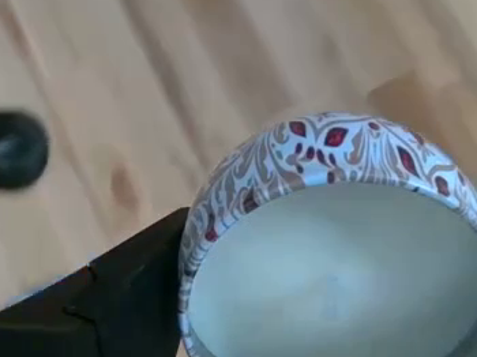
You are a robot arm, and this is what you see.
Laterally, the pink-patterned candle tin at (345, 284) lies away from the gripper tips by 0.1 cm to the right.
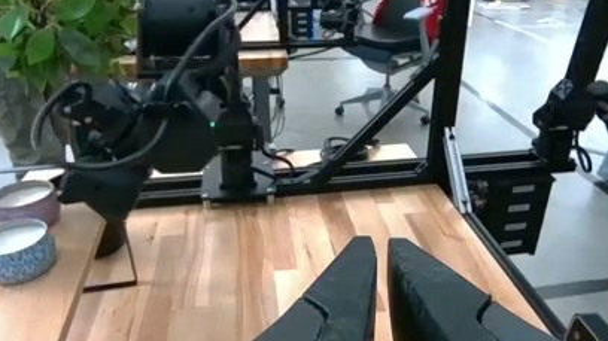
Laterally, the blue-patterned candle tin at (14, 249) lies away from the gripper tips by 29.9 cm to the left.
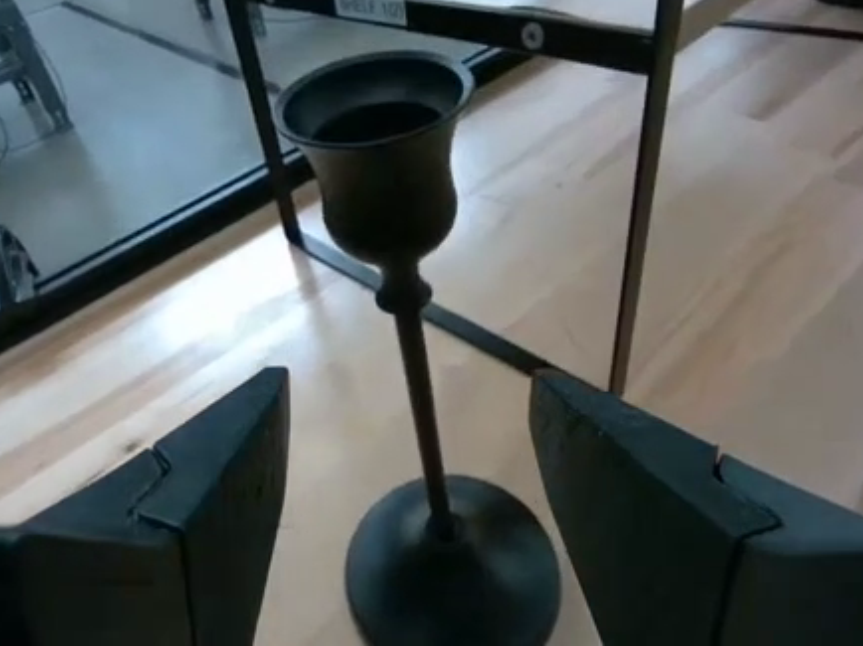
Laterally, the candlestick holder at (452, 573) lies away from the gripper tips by 2.2 cm to the right.
